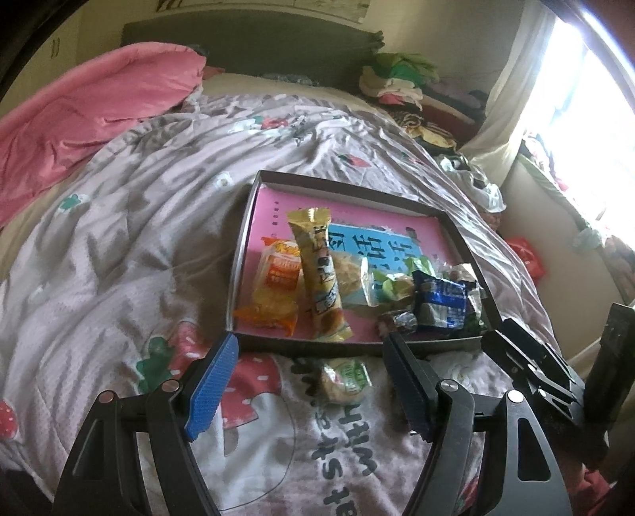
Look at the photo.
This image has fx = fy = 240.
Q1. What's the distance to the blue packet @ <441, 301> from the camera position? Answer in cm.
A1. That's 21.5 cm.

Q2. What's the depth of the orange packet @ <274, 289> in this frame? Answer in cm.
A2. The camera is 19.4 cm from the orange packet @ <274, 289>.

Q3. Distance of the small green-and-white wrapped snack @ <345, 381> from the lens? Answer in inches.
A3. That's 6.5 in.

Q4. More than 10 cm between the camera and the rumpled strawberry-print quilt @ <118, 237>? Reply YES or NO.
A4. YES

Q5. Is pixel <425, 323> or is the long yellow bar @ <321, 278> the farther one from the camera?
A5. Pixel <425, 323>, it's more distant.

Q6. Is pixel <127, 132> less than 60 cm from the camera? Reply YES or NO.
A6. YES

